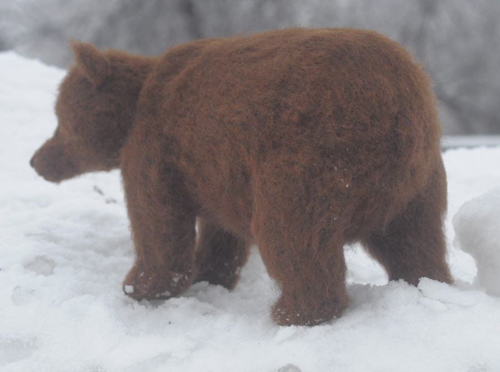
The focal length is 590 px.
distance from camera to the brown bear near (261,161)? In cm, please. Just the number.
30.1
